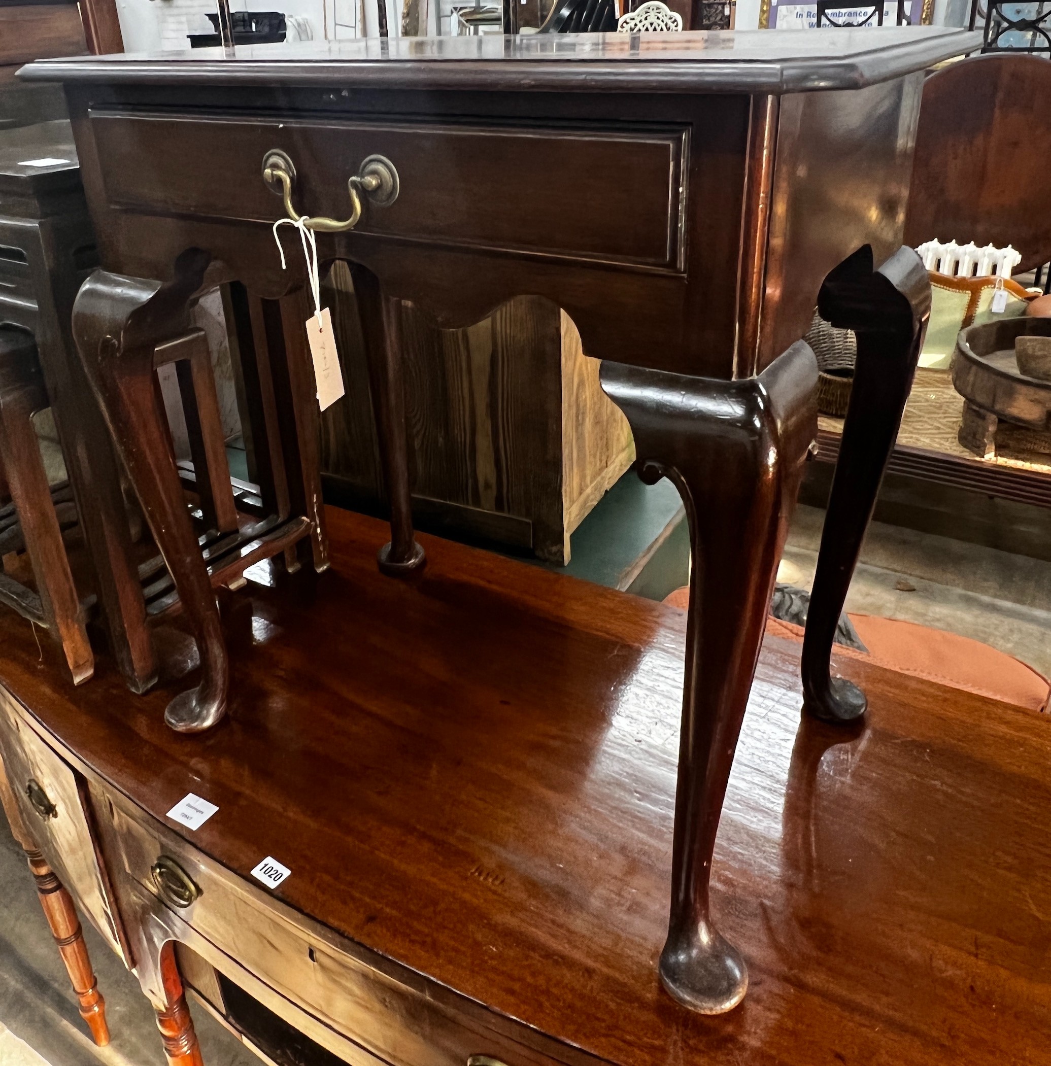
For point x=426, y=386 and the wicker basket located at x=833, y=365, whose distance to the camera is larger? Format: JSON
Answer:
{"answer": "wicker basket located at x=833, y=365"}
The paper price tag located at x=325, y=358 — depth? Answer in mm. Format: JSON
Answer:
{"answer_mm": 1251}
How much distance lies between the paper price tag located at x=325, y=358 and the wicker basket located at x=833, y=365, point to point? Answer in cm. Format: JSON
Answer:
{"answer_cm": 145.4}
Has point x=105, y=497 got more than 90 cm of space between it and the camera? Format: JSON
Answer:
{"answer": true}
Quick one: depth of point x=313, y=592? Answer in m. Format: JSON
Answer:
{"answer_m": 1.683}
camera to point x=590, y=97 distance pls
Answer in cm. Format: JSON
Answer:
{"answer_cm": 100.0}
